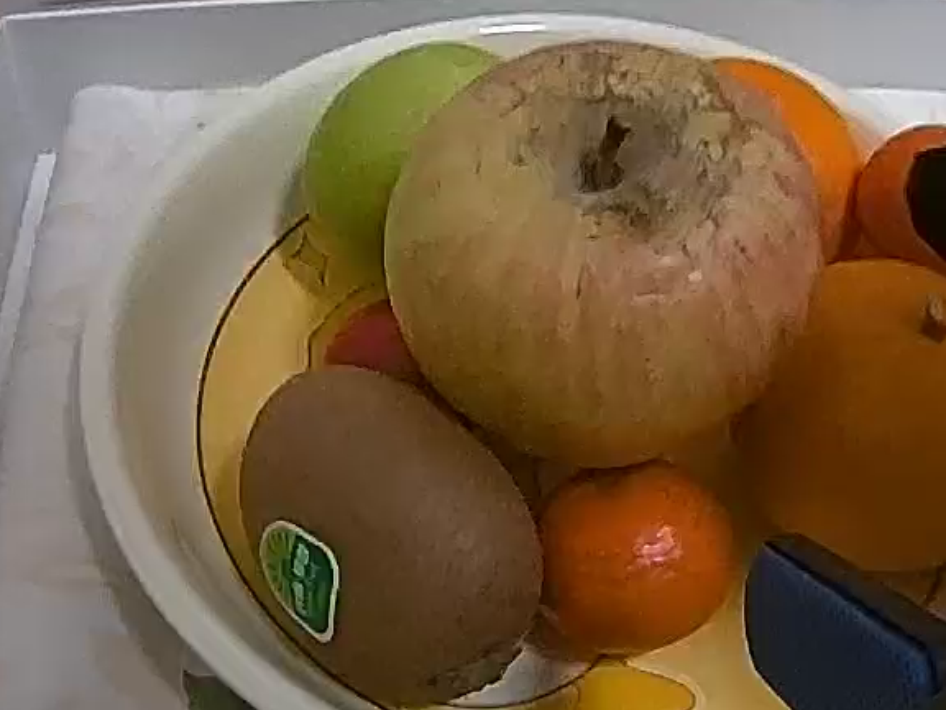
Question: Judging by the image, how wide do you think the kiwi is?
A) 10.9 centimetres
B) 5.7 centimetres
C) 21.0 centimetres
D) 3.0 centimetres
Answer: B) 5.7 centimetres

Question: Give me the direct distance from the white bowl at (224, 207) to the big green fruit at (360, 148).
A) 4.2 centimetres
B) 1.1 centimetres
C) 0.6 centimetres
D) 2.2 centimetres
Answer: A) 4.2 centimetres

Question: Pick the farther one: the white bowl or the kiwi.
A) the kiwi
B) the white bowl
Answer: B) the white bowl

